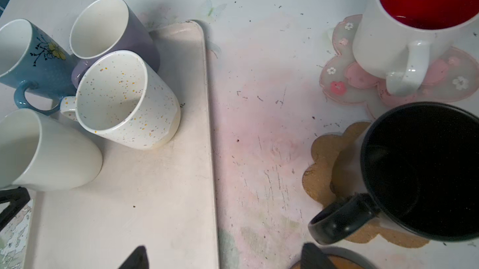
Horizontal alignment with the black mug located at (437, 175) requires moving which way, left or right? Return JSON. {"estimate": "right"}
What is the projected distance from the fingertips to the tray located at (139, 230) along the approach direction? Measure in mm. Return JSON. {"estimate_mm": 135}
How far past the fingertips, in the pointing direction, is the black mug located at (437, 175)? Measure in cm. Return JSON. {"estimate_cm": 9}
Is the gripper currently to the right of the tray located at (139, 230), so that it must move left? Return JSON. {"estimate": true}
